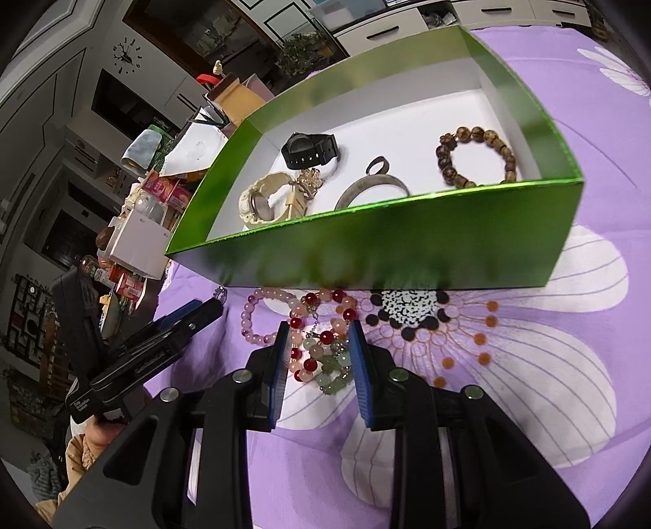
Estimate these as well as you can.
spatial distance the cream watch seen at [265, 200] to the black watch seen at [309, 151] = 68 mm.
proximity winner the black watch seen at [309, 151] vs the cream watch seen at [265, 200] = The black watch.
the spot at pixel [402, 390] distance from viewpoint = 71 mm.
